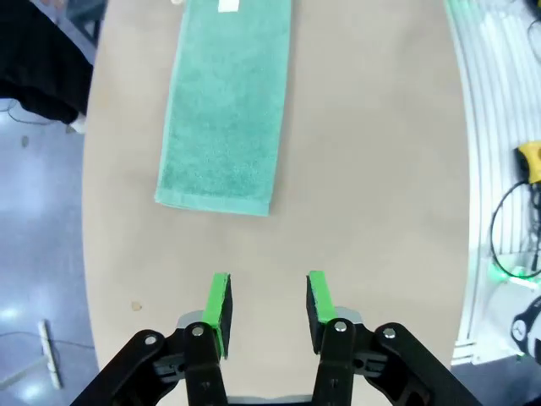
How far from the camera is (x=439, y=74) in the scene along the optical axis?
14.77 inches

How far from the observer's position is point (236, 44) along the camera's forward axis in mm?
402

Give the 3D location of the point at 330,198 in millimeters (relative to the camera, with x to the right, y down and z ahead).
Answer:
(79, -13, 398)

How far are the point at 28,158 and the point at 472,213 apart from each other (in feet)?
6.977

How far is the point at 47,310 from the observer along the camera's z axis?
1.466 metres

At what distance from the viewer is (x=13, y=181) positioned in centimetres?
147.6

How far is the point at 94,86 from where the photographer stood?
43.2 cm

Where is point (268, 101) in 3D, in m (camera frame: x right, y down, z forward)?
(-0.002, -0.145, 0.400)

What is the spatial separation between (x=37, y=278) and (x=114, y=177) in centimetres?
164.7

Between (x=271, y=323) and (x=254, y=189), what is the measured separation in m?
0.188

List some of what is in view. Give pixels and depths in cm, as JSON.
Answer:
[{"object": "mint green towel", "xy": [229, 110], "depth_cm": 40.6}]

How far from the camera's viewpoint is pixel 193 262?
41.8cm

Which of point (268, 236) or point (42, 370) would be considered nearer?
point (268, 236)

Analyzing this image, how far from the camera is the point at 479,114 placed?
500mm

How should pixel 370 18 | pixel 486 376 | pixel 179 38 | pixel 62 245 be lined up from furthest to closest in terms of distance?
pixel 62 245
pixel 486 376
pixel 179 38
pixel 370 18

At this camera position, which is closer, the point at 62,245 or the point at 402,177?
the point at 402,177

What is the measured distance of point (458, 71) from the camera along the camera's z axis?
0.371 metres

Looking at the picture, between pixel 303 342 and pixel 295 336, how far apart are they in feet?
0.050
